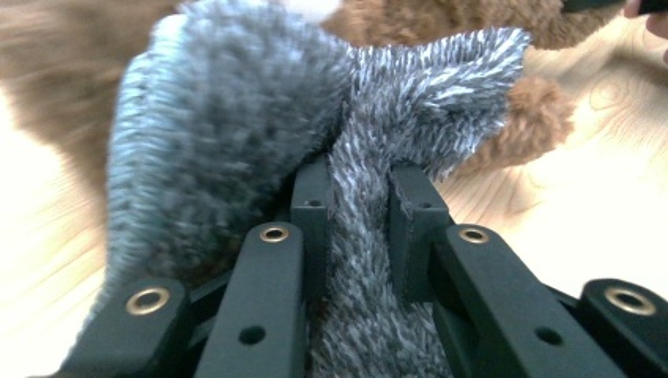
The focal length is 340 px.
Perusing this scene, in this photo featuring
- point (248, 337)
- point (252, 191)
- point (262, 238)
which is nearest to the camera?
point (248, 337)

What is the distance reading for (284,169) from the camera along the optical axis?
0.323 ft

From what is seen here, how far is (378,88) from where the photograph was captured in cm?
10.2

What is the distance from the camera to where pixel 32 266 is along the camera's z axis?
0.143 metres

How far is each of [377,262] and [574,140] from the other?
19.8 cm

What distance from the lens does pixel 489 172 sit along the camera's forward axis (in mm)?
195

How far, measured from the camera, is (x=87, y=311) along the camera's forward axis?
0.134 meters

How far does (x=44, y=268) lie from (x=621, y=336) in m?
0.189

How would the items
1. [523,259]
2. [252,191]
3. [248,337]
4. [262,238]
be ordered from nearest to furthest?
[248,337], [262,238], [252,191], [523,259]

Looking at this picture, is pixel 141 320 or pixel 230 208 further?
pixel 230 208

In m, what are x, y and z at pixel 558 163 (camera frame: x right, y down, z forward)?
(0.136, -0.015, 0.204)

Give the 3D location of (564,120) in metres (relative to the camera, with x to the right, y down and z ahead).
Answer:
(0.110, -0.032, 0.160)

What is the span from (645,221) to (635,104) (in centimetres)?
11.1

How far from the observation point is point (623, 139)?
22.2 cm

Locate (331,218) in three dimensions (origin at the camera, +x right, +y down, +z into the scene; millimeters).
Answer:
(0, 8, 87)

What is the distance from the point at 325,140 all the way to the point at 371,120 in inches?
0.65

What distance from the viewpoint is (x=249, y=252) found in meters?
0.069

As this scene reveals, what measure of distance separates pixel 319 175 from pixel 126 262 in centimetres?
5.4

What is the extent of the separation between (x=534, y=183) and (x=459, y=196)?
4.9 centimetres

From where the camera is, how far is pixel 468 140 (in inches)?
4.14

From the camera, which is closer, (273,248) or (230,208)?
(273,248)

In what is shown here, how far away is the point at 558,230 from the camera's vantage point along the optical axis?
17.6cm
